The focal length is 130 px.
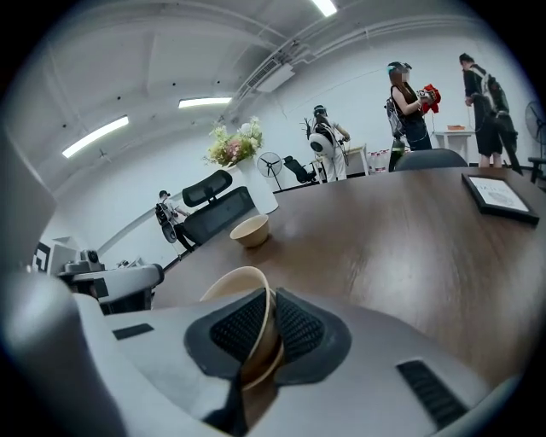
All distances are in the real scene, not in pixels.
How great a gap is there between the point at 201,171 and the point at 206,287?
3578 mm

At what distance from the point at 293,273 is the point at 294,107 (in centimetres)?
369.9

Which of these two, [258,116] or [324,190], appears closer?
[324,190]

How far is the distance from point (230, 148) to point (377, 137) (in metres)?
2.990

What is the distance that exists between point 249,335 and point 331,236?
0.211m

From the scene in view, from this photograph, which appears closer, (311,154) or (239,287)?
(239,287)

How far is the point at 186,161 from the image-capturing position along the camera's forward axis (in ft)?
8.845

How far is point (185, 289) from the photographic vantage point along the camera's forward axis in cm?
27.7

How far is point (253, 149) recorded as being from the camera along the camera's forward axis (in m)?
0.421

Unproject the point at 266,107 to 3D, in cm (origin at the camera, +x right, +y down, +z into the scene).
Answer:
(-20.2, -318.0, 282.5)

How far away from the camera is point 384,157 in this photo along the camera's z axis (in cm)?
174.0

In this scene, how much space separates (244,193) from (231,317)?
91.4cm

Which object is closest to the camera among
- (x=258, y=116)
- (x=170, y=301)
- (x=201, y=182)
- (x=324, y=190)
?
(x=170, y=301)

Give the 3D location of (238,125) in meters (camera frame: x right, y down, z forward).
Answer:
(-1.166, -3.257, 3.549)

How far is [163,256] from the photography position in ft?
8.375

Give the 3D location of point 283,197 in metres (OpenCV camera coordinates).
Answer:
(0.050, -0.137, 0.657)

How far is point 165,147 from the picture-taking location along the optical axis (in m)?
2.290

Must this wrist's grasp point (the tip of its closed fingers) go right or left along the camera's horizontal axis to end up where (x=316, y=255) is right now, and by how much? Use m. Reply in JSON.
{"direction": "right", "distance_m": 0.080}

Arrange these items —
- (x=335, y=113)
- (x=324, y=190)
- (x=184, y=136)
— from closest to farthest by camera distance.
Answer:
(x=324, y=190) → (x=335, y=113) → (x=184, y=136)

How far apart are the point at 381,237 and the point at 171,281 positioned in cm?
58.1

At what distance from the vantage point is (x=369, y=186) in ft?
1.121

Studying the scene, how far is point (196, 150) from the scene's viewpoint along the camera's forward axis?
9.275 feet

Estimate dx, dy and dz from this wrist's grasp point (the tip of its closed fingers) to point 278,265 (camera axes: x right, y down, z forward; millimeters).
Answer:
(15, 22, 124)

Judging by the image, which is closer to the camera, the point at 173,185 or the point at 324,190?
the point at 324,190

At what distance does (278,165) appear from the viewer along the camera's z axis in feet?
11.762

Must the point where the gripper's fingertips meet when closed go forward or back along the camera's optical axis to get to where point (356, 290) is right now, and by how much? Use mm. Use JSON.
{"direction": "forward", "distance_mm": 21}

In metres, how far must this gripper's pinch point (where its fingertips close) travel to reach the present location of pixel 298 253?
0.137
